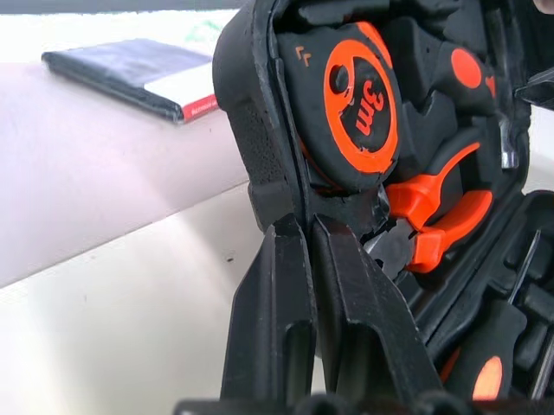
the tape measure at (356, 108) distance to camera: 4 in
lens-to-point at (177, 258) distance: 8 in
range the point at (194, 226) to the tape measure at (356, 108): 6 in
direct distance the point at (517, 115)–the point at (208, 111): 10 in
camera depth of the point at (119, 114): 13 in
depth of the point at (517, 115): 8 in
the point at (208, 111) depth: 14 in
distant one of the point at (51, 156), the point at (86, 224): the point at (51, 156)
